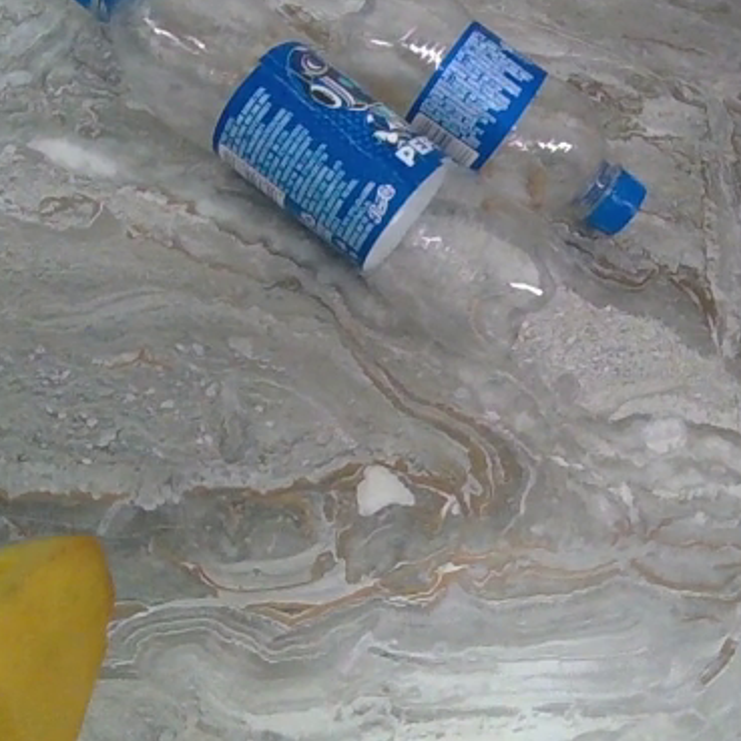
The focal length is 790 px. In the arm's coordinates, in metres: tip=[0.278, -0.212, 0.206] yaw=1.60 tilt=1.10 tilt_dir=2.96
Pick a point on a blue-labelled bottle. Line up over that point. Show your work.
Blue-labelled bottle: at (507, 119)
Where the gripper would land: (250, 723)
Offset right in the picture ≈ 0.063 m
Offset up in the picture ≈ 0.229 m
Picture right, in the arm's axes = (cos(yaw), sin(yaw)) = (cos(1.60), sin(1.60)) = (-0.029, 1.000)
Picture up, in the arm's axes = (-sin(yaw), cos(yaw)) = (-1.000, -0.029)
Move = offset right × picture right + offset up × picture up = 0.063 × (-0.029, 1.000) + 0.229 × (-1.000, -0.029) = (-0.231, 0.056) m
Goal = tip + move = (0.278, -0.212) + (-0.231, 0.056) = (0.047, -0.156) m
Distance to move = √((-0.231)² + 0.056²) = 0.238 m
Lined up to begin with (within 0.02 m)? 0.238 ≥ 0.02, so no
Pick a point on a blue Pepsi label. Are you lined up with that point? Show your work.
Blue Pepsi label: at (480, 89)
Where the gripper would land: (250, 723)
Offset right in the picture ≈ 0.049 m
Offset up in the picture ≈ 0.238 m
Picture right, in the arm's axes = (cos(yaw), sin(yaw)) = (cos(1.60), sin(1.60)) = (-0.029, 1.000)
Picture up, in the arm's axes = (-sin(yaw), cos(yaw)) = (-1.000, -0.029)
Move = offset right × picture right + offset up × picture up = 0.049 × (-0.029, 1.000) + 0.238 × (-1.000, -0.029) = (-0.239, 0.042) m
Goal = tip + move = (0.278, -0.212) + (-0.239, 0.042) = (0.039, -0.170) m
Distance to move = √((-0.239)² + 0.042²) = 0.243 m
Lined up (within 0.02 m)? 0.243 ≥ 0.02, so no
